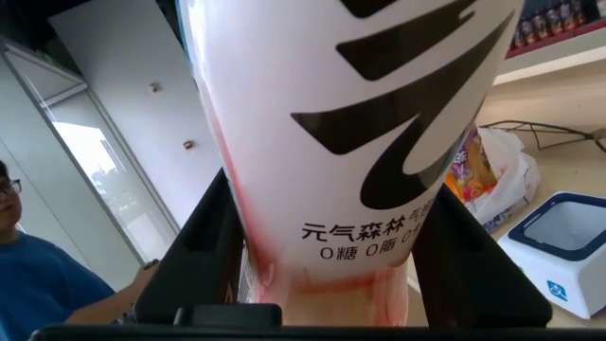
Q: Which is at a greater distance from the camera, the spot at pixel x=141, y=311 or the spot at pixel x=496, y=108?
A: the spot at pixel x=496, y=108
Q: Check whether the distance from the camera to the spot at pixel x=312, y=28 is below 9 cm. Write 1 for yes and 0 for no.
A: 1
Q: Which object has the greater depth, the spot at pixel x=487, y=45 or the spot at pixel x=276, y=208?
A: the spot at pixel x=276, y=208
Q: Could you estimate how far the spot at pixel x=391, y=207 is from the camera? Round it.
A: 7 cm
